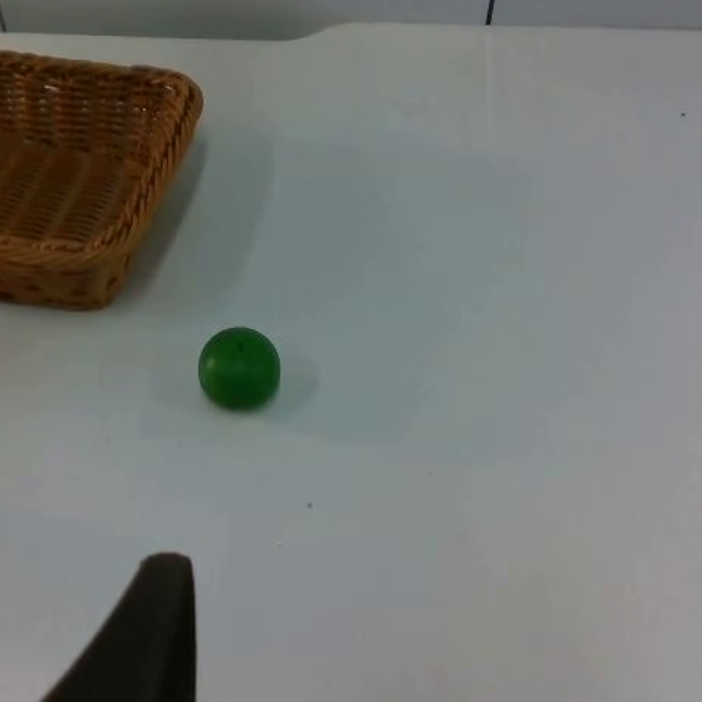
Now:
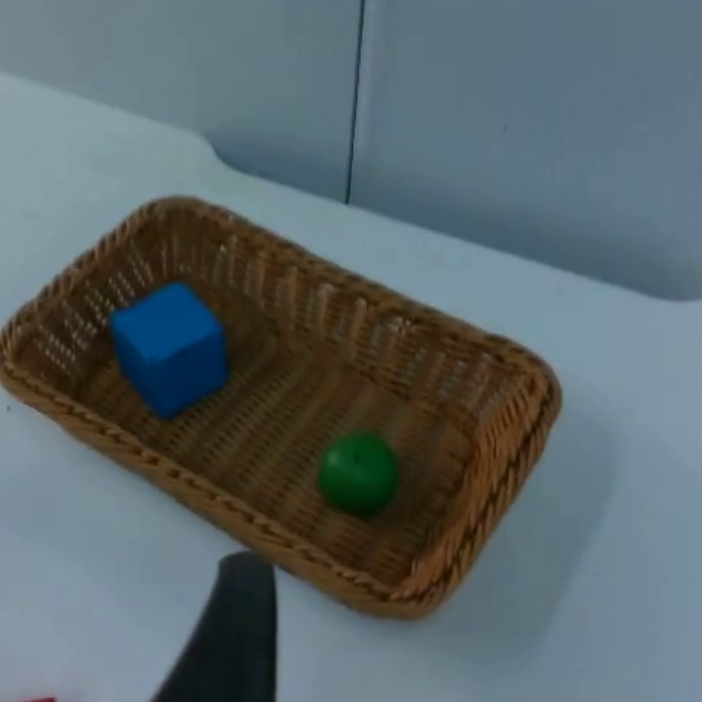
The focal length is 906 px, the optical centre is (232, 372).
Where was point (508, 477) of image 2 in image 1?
[168, 152]
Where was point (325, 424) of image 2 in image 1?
[18, 186]
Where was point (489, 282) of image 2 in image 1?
[141, 62]
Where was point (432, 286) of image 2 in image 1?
hidden
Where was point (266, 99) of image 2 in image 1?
out of view
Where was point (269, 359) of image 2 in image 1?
out of view
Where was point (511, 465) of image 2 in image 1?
[169, 145]
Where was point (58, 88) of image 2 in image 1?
out of view
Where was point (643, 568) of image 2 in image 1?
[303, 216]
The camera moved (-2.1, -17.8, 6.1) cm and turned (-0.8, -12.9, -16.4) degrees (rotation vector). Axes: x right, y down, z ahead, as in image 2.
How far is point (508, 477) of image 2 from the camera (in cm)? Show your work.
In image 1: (168, 152)
Lens distortion: small
With the camera's turn undone = (168, 152) rotated by (0.8, 12.9, 16.4) degrees = (439, 155)
Parallax in y = 155 - 477 = -322 px
Pixels from centre = 155 - 372 = -217 px
Depth = (focal length × move down - pixels from centre × move ahead) / parallax = (906 × (-17.8) - (-217) × 6.1) / (-322) = (-16126.8 - (-1323.7)) / (-322) = -14803.1 / (-322) = 46.0 cm
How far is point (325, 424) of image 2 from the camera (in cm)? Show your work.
In image 1: (18, 186)
Lens distortion: small
With the camera's turn undone = (18, 186) rotated by (0.8, 12.9, 16.4) degrees = (284, 154)
Parallax in y = 154 - 424 = -270 px
Pixels from centre = 154 - 372 = -218 px
Depth = (focal length × move down - pixels from centre × move ahead) / parallax = (906 × (-17.8) - (-218) × 6.1) / (-270) = (-16126.8 - (-1329.8)) / (-270) = -14797 / (-270) = 54.8 cm
